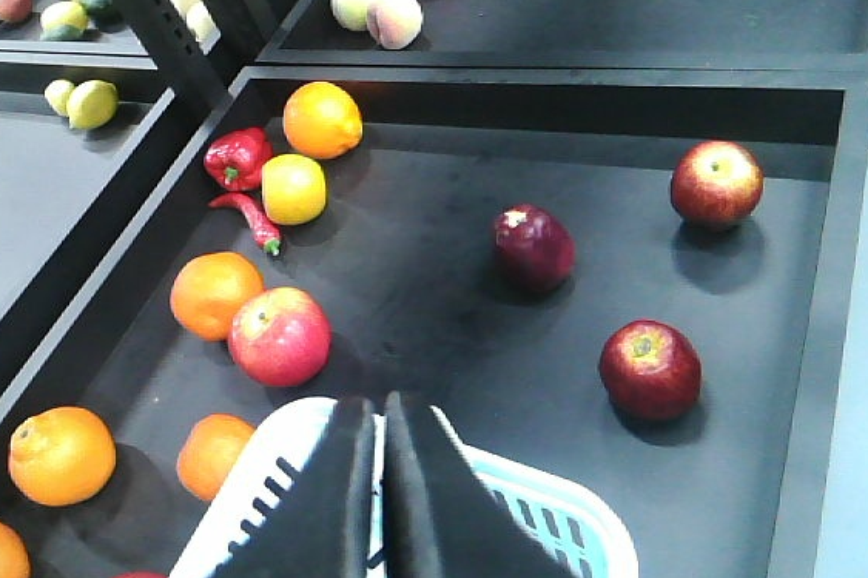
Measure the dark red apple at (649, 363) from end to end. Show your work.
Real size ~ 7.7 cm
Endpoints: (649, 319), (649, 420)
Size in pixels = 420 - 319 = 101 px
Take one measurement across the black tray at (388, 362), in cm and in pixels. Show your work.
Real size ~ 74.7 cm
Endpoints: (28, 362), (839, 364)
Size in pixels = sqrt((839 - 28)**2 + (364 - 362)**2) = 811 px
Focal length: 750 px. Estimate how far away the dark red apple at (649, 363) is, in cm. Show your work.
Depth = focal length * real size / size in pixels = 750 * 7.7 / 101 = 57.2 cm
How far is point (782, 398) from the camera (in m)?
0.596
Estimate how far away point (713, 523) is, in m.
0.558
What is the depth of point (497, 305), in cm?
73.9
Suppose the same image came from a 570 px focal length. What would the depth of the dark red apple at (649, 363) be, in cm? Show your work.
Depth = focal length * real size / size in pixels = 570 * 7.7 / 101 = 43.5 cm
